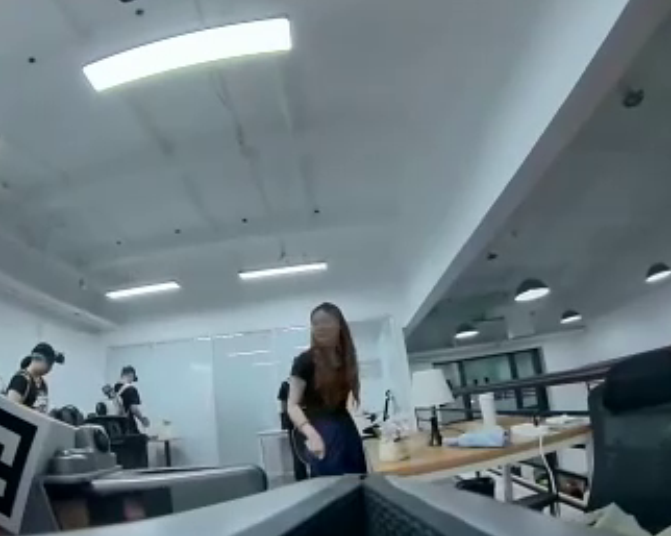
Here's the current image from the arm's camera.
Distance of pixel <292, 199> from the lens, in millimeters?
Approx. 4296 mm.

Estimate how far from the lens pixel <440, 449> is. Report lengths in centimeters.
Approx. 113.8 cm.

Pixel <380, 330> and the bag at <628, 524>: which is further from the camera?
Pixel <380, 330>.

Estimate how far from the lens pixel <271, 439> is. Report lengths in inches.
Approx. 165.2 in.

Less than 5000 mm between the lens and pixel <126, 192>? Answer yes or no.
Yes.

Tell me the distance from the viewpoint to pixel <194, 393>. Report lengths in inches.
Approx. 183.5 in.

